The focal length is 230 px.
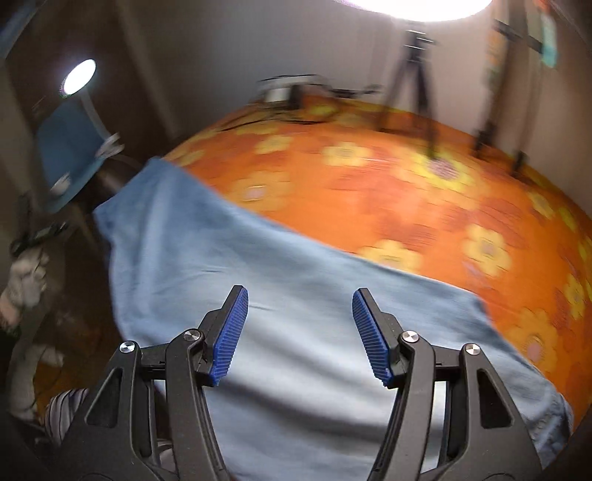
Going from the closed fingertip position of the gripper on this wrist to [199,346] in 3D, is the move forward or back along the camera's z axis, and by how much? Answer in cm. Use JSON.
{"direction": "back", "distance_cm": 5.9}

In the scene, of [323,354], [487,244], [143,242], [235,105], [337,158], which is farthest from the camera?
[235,105]

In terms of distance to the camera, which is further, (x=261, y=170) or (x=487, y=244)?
(x=261, y=170)

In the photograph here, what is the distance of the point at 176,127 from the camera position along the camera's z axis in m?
1.400

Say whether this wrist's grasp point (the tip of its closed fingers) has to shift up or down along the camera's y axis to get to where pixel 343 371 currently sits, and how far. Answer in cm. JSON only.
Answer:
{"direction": "down", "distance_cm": 6.4}

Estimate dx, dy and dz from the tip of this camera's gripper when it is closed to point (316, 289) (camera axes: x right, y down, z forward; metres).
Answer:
(0.015, 0.009, 0.063)

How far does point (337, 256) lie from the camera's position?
0.675 ft

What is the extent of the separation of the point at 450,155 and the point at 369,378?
1.196ft

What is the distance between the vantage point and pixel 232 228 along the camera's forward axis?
0.252 m

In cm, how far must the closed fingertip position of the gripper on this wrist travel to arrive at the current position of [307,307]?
5.9

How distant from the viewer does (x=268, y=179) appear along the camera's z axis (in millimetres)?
341

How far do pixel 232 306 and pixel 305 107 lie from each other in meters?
0.526

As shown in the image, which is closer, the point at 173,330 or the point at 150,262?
the point at 173,330

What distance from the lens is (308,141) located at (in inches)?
15.32

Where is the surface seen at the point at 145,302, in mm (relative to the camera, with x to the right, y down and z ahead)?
(-171, 74, 207)

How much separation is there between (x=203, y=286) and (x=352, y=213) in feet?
0.617

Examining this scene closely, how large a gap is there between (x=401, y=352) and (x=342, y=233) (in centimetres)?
19.0

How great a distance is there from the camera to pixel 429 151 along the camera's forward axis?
0.307m

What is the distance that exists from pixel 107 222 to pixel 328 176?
0.413 meters

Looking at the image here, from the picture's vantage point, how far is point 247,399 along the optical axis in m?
0.141

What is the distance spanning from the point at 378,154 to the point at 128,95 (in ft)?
5.567

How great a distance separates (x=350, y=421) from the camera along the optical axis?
120mm

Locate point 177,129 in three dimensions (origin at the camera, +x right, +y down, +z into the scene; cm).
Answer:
(-91.3, -80.7, 141.3)

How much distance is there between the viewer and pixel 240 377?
15.2 centimetres

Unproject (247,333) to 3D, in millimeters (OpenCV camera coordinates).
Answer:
(-42, 81, 176)

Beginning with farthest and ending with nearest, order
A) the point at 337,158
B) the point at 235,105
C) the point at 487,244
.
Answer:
the point at 235,105, the point at 337,158, the point at 487,244

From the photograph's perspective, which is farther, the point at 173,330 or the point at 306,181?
the point at 306,181
